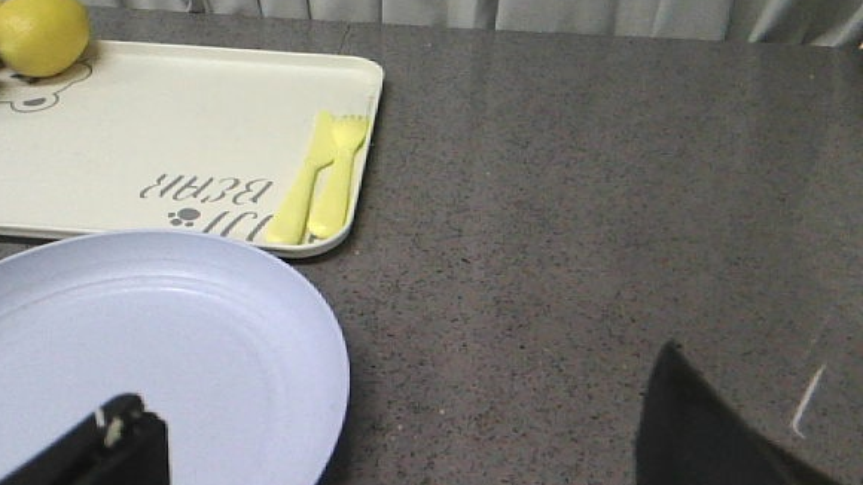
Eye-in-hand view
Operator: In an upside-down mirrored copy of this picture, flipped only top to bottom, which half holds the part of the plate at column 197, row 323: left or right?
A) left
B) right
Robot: A
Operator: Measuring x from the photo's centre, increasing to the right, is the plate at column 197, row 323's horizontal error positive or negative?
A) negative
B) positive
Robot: A
